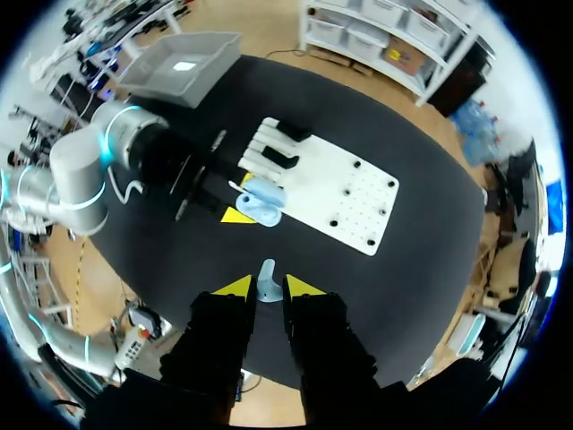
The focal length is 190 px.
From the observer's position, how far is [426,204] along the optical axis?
1.026ft

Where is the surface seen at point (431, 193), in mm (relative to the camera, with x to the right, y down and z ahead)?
(346, -36, 315)

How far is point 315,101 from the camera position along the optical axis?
14.04 inches

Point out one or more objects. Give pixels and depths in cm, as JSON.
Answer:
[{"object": "small pale earbud", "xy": [267, 279], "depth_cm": 10.2}]

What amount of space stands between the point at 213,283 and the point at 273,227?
0.155 metres

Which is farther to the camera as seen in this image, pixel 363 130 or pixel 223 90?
pixel 223 90

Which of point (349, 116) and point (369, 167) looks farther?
point (349, 116)

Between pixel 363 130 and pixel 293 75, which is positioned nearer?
pixel 363 130

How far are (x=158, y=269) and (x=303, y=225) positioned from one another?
0.313 meters

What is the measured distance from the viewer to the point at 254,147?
0.341 meters

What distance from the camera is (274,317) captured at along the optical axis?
0.307 m

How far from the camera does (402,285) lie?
0.974 feet

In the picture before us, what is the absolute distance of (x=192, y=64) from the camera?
0.401 metres

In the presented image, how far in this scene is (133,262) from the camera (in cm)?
33.7

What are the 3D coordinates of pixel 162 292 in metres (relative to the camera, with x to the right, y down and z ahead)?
(-0.241, 0.178, 0.324)

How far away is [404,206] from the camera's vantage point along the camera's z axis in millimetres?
316

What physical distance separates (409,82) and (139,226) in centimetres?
190.7

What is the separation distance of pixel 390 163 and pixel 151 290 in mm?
579
